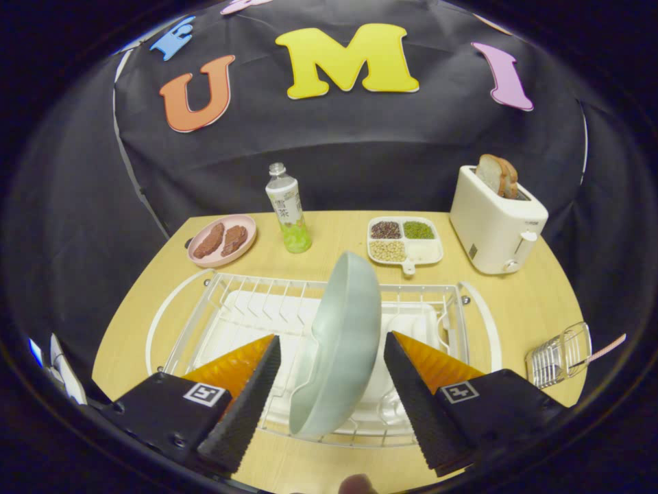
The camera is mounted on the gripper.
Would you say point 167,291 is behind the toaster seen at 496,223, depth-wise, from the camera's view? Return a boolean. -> True
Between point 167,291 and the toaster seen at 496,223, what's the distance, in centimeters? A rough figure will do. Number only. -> 74
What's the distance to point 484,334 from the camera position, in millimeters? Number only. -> 275
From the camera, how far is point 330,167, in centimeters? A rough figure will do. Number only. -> 59
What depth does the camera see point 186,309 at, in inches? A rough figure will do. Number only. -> 16
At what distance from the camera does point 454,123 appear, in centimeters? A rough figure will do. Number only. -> 43
